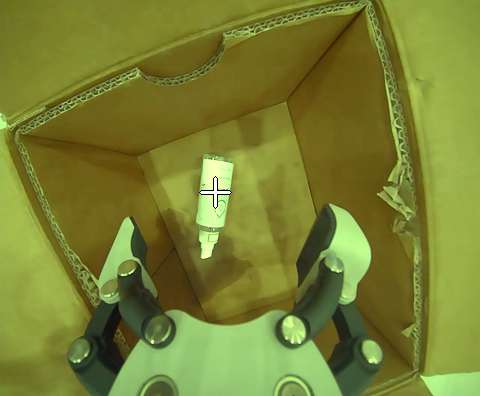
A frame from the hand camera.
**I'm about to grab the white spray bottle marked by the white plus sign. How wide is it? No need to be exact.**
approximately 4 centimetres

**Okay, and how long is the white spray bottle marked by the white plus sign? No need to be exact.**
approximately 14 centimetres

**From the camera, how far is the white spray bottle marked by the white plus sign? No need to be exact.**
approximately 22 centimetres

